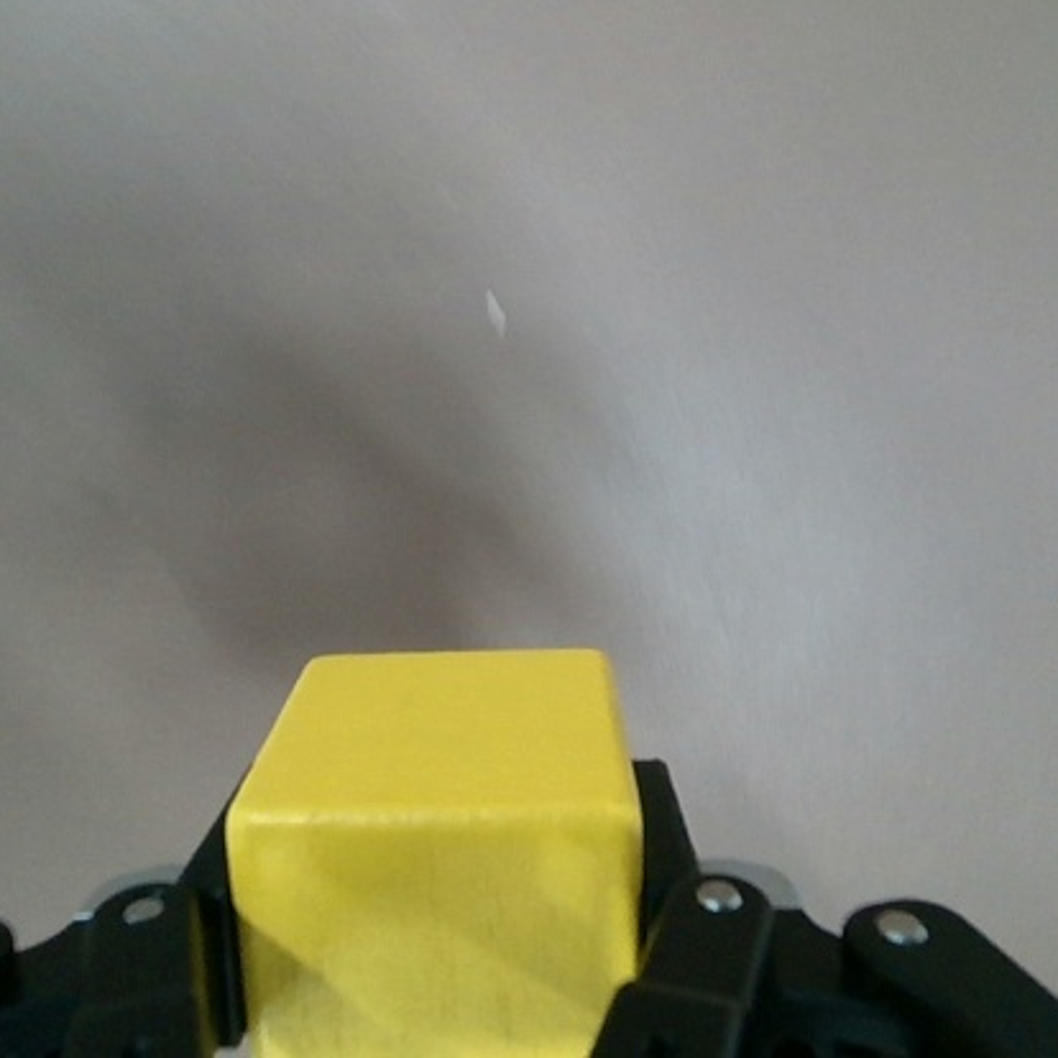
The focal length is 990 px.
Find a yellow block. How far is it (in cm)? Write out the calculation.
Position in the image: (433, 821)
Endpoints: (228, 853), (640, 853)
Size in pixels = 640 − 228 = 412 px
Real size ≈ 5.0 cm
Distance from the camera = focal length × real size / size in pixels = 990 × 5.0 / 412 = 12.0 cm
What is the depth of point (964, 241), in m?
0.245
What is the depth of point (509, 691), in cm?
15.1
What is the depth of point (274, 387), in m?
0.245
